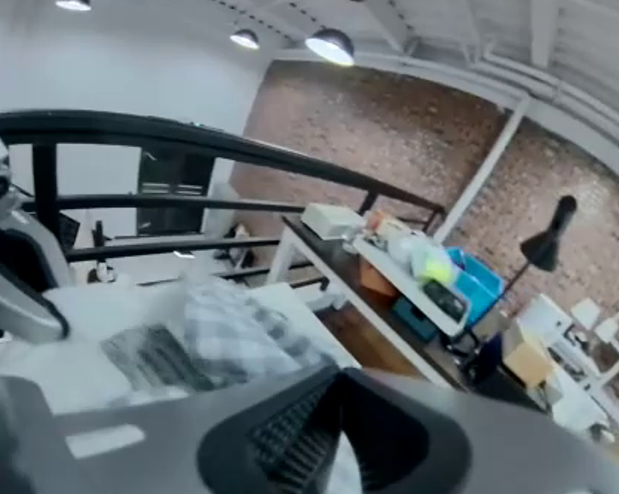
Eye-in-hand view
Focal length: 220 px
Give me the depth of pixel x=539, y=301. Answer: 0.66 m
How much further away from here is pixel x=276, y=190 than pixel x=339, y=177? Answer: 3.77 m
Tell me how far it is between pixel x=509, y=313 and pixel x=276, y=190. Answer: 4.58 m
Does pixel x=509, y=313 or pixel x=302, y=125 sit farther from the camera? Answer: pixel x=302, y=125
At what distance from the camera does pixel x=474, y=171 appear? Answer: 2.09 m
